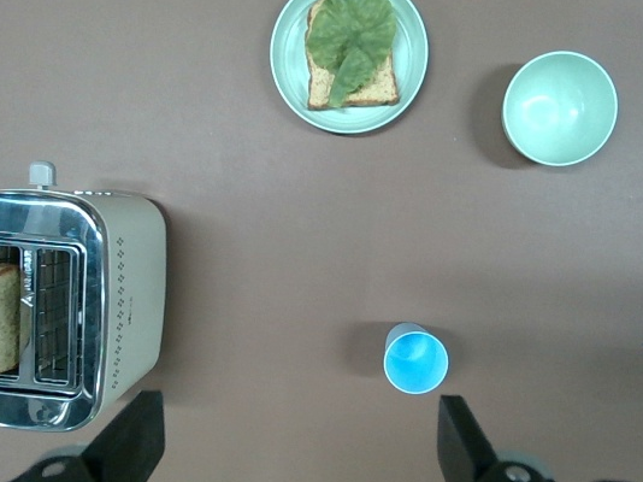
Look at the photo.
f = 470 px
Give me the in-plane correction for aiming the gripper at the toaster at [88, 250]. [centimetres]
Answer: Left: 23.1 cm and up: 3.0 cm
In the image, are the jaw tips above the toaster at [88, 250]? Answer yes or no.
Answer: No
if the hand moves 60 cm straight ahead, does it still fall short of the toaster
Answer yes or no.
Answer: No
